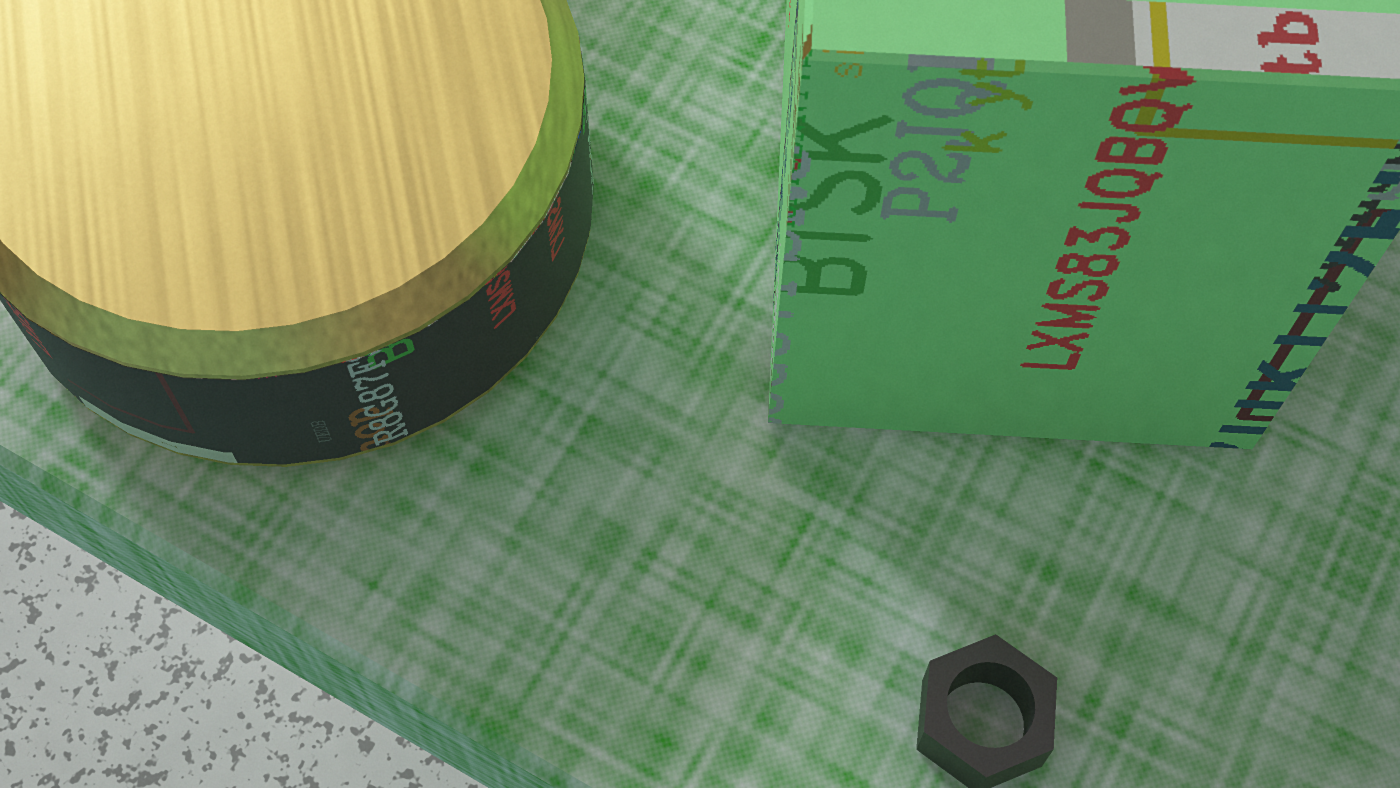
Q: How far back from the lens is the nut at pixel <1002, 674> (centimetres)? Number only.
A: 23.0
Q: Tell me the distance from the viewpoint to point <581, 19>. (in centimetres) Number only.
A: 28.2
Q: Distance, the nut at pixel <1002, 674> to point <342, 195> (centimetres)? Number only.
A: 10.3
